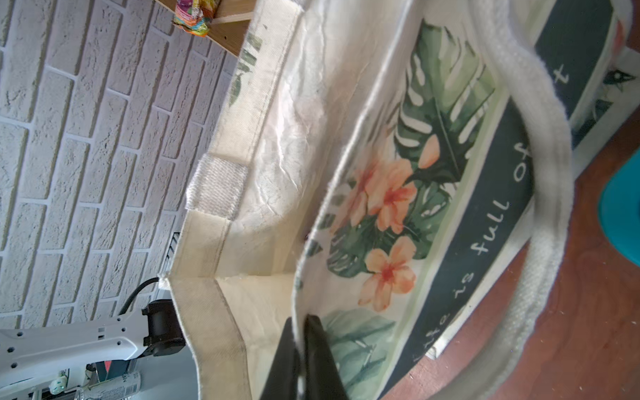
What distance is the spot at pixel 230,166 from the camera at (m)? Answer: 0.168 m
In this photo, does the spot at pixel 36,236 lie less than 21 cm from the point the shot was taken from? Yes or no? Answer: no
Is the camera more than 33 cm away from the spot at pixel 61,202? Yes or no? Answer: yes
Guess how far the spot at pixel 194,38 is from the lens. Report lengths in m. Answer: 0.572 m
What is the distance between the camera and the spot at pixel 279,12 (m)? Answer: 0.139 m
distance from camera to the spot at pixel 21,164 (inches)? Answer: 16.8 in
